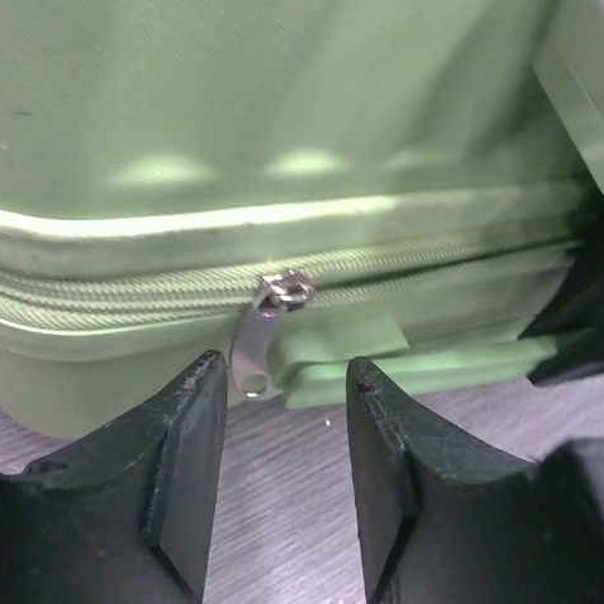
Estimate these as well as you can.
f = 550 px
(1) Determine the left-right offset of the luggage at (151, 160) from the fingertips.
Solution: 0.9 in to the left
